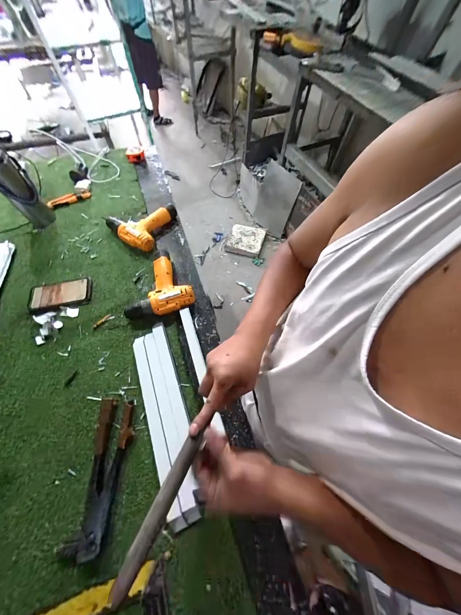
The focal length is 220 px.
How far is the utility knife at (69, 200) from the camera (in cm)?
78.9
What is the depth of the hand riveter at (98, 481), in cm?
43.7
